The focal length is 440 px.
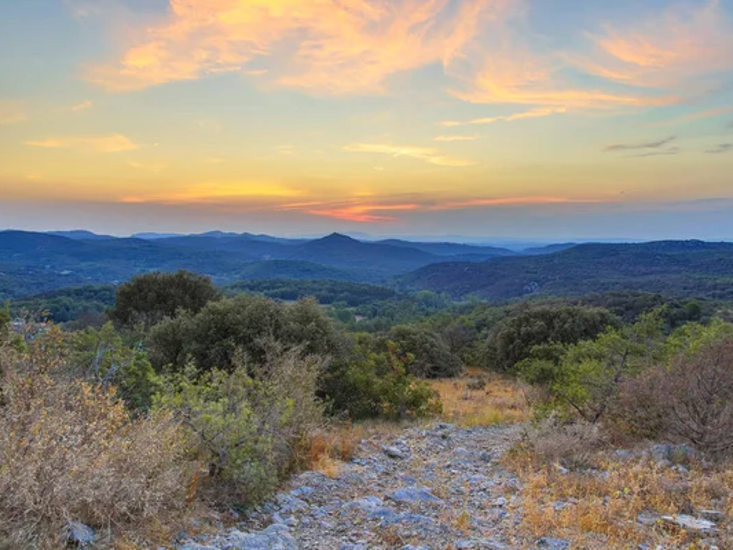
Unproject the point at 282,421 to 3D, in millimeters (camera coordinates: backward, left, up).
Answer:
(-6338, 1209, -2129)

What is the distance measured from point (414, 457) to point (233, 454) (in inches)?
160

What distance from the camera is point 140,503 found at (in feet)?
14.0

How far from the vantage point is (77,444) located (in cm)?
420

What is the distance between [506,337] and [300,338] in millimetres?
20467

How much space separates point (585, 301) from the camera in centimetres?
6285

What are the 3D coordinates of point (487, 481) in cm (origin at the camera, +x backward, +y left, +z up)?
(-688, -193, -330)

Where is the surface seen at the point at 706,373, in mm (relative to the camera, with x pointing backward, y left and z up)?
(-7250, -5789, -1682)

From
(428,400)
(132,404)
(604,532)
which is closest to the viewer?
(604,532)

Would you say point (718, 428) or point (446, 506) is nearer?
point (446, 506)

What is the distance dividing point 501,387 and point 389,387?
1006 cm

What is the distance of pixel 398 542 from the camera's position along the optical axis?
4.87 m

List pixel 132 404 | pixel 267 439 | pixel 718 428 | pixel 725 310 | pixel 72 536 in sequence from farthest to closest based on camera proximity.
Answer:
pixel 725 310, pixel 132 404, pixel 718 428, pixel 267 439, pixel 72 536

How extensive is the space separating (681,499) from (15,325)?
10852 millimetres

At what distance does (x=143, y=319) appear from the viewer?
2544 cm

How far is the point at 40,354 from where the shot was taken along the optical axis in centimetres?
562

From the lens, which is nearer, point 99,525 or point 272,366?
point 99,525

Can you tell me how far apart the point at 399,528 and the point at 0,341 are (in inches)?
364

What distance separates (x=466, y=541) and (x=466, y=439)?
17.1 feet

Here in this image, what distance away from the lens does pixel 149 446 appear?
4503mm

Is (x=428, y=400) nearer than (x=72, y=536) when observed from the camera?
No

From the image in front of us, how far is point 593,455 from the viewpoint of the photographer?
729 centimetres

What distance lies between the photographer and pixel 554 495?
5969 mm
